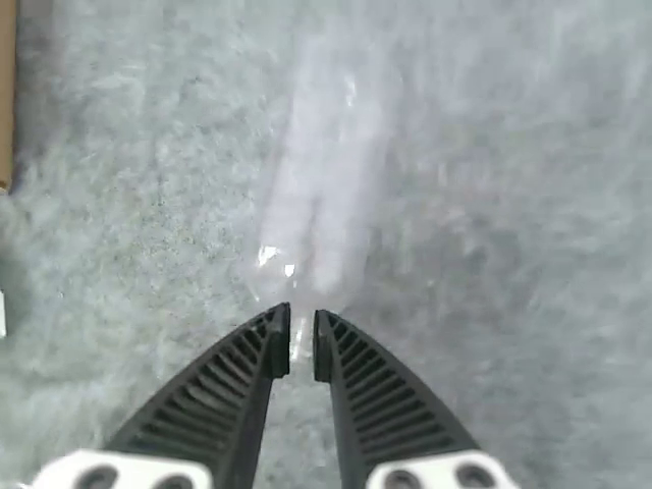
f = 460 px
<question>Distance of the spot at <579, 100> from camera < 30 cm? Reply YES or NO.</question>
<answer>YES.</answer>
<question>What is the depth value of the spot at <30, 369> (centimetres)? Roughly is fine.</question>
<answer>18 cm.</answer>
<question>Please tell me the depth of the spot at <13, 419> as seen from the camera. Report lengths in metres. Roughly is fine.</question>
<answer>Somewhere near 0.18 m.</answer>
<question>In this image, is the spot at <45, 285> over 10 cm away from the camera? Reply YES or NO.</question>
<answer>YES.</answer>
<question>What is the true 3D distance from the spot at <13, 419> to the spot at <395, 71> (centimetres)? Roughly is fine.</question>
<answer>Somewhere around 22 cm.</answer>
